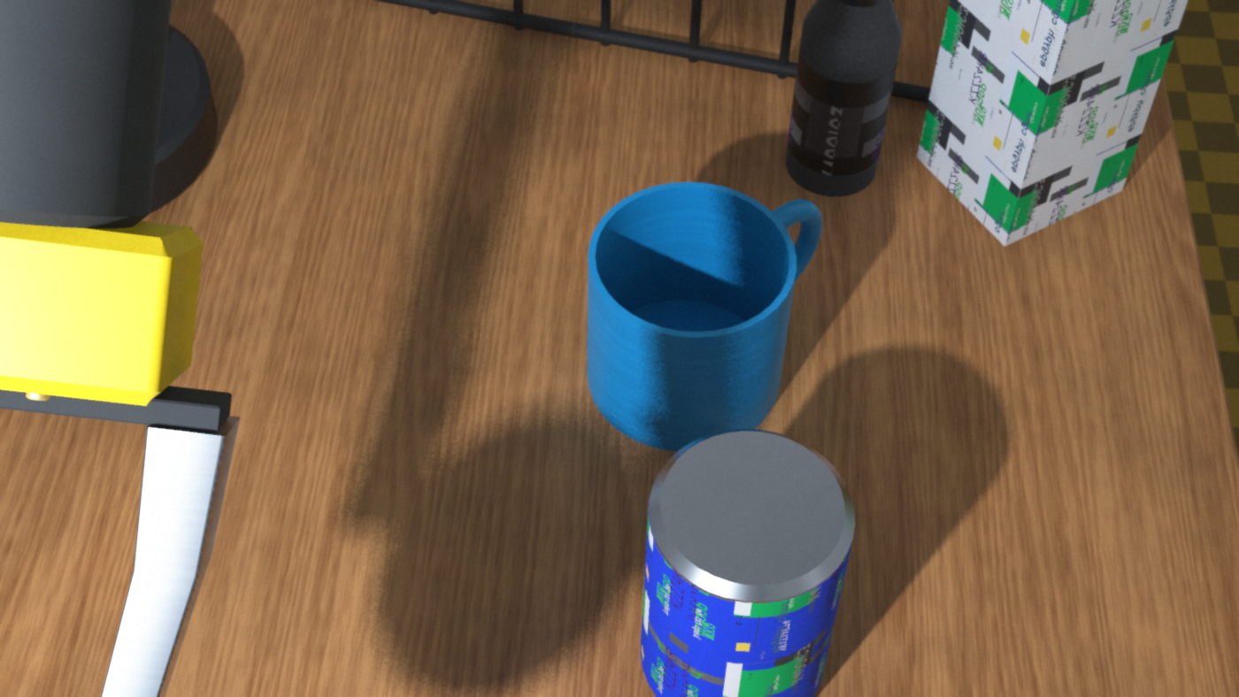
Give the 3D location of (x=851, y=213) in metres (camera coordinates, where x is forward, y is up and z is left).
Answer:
(0.869, 0.067, -0.115)

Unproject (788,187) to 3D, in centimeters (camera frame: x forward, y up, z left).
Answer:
(87.9, 8.0, -8.5)

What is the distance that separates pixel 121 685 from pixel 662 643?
0.296 metres

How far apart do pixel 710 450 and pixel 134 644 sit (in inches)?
11.27

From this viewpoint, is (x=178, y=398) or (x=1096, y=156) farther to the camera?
(x=1096, y=156)

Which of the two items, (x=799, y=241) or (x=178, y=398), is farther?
(x=799, y=241)

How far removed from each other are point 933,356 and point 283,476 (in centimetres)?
29.9

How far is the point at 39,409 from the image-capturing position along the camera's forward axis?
0.387 m

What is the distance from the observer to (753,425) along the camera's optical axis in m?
0.781

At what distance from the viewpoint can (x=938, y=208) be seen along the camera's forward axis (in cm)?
87.2

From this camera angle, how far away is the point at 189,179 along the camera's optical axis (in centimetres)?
86.6

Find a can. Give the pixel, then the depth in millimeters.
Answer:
(743, 567), 611 millimeters

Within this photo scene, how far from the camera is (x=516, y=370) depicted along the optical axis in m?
0.803

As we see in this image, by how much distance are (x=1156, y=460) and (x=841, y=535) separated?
8.87 inches

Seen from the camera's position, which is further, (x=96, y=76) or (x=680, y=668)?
(x=680, y=668)

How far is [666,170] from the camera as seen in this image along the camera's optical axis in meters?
0.885

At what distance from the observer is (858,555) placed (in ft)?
2.442

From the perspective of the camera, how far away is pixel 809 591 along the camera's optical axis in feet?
2.005
